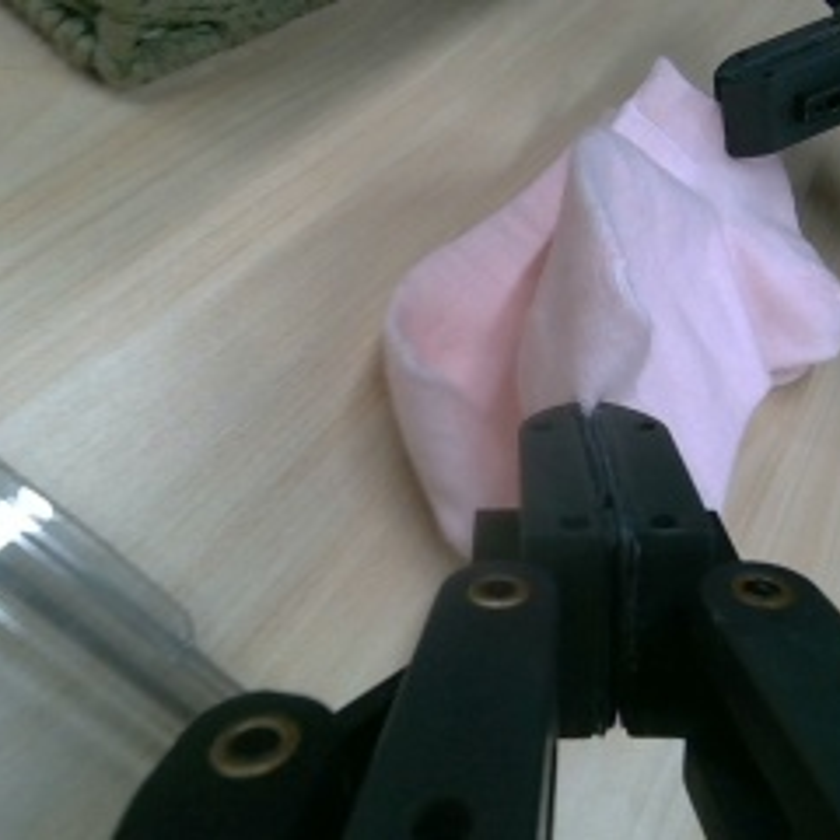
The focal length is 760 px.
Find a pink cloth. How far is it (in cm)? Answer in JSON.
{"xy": [698, 316], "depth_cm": 18.1}
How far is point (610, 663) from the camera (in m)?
0.080
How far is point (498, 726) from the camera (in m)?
0.056
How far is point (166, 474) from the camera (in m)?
0.124
